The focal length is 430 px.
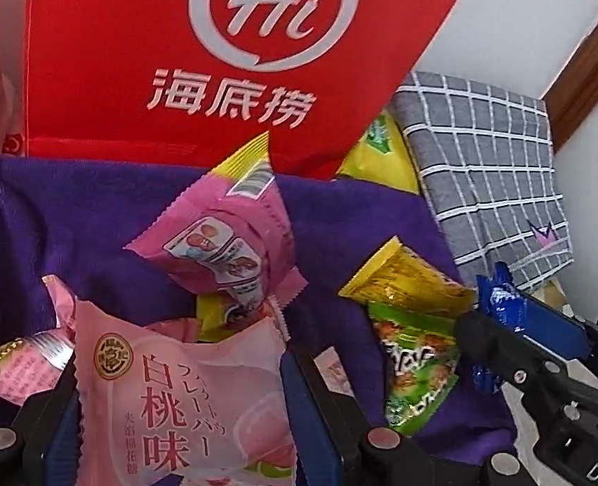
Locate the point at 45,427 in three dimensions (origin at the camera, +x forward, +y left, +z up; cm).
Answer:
(6.7, 4.7, -3.7)

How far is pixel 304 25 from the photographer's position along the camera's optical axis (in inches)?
7.80

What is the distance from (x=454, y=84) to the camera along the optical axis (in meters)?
0.406

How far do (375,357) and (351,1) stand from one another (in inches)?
8.58

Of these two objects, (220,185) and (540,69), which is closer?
(220,185)

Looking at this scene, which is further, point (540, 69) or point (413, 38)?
point (540, 69)

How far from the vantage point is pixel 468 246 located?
1.148 feet

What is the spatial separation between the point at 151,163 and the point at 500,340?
0.209m

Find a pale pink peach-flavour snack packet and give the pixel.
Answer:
[180, 408]

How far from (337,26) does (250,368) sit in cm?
17.2

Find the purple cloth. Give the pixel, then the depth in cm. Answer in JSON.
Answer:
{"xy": [86, 243], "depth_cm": 22.6}

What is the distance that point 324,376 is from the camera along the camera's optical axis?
23.5cm

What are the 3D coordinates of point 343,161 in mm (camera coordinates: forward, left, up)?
(349, -38, 66)

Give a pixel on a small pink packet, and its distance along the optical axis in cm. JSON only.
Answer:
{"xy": [16, 365], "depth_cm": 13.4}

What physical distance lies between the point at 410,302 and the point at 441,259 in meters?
0.076

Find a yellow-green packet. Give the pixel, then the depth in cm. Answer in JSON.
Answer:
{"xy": [415, 340], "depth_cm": 25.5}

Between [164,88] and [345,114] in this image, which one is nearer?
[164,88]

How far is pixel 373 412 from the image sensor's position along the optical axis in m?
0.260

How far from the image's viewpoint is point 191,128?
0.771 ft

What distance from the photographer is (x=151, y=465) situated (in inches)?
3.88

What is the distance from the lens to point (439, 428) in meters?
0.273
